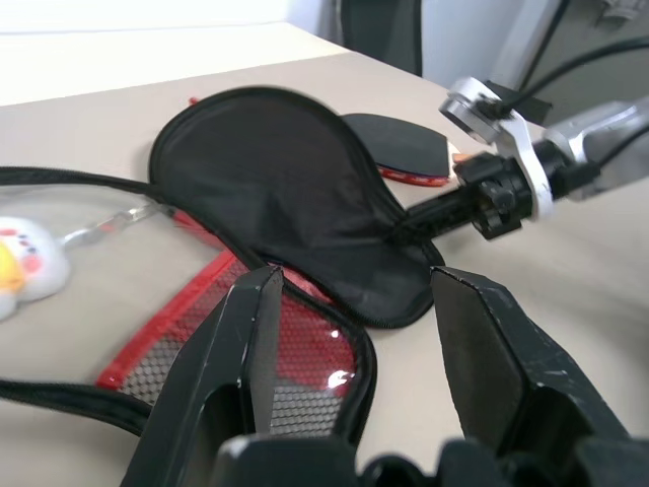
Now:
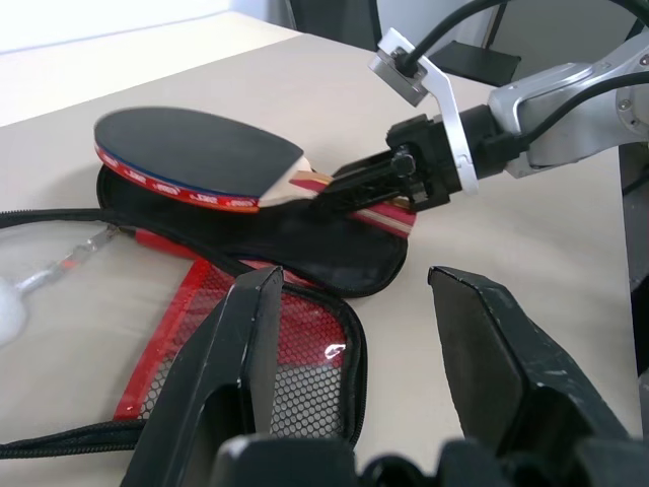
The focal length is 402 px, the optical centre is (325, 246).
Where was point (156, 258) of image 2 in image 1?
[192, 239]
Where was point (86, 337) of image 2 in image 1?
[116, 306]
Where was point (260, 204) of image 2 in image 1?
moved
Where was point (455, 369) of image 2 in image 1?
on the gripper
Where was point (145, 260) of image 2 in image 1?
[181, 239]
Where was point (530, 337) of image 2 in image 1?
on the gripper
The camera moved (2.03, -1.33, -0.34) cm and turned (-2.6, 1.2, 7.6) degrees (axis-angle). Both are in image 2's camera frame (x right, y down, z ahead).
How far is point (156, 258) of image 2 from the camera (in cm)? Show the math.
In image 1: (192, 239)
Lens distortion: small
Corrected for the turn = (192, 239) rotated by (2.6, -1.2, -7.6) degrees = (182, 239)
Shift in x = 182 - 156 = 26 px
Pixels from centre = 182 - 325 = -143 px
Depth = (focal length · move right - pixels from centre · move ahead) / shift = (402 · 2.03 - (-143) · (-0.34)) / 26 = (816.06 - 48.62) / 26 = 767.44 / 26 = 29.5 cm
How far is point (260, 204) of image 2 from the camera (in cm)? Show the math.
In image 1: it moved, so can't triangulate
Estimated depth ≈ 28.1 cm
